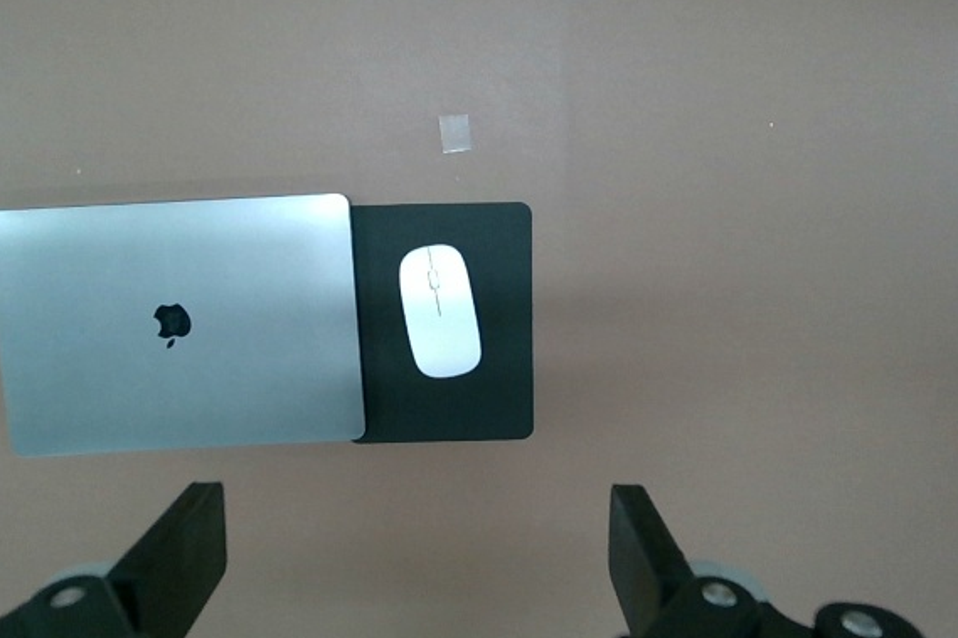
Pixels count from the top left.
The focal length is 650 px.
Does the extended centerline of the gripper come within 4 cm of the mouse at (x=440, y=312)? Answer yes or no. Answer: yes
